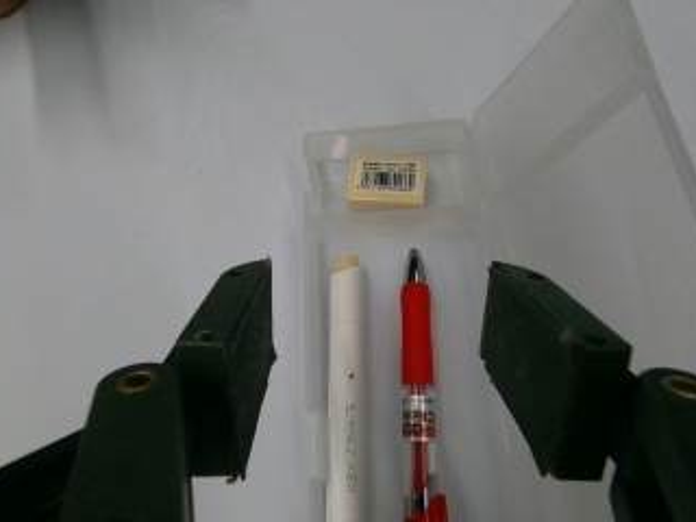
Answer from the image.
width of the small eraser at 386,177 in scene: 1.3 inches
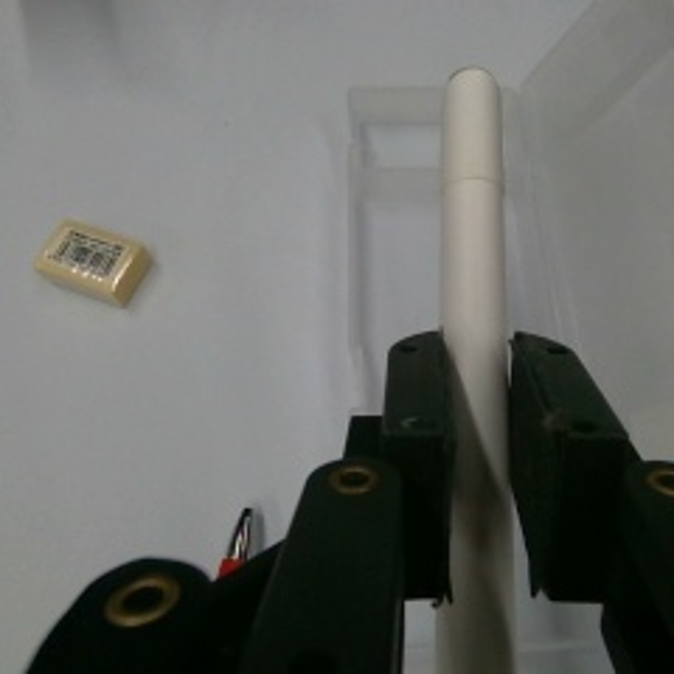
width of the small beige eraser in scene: 0.9 inches
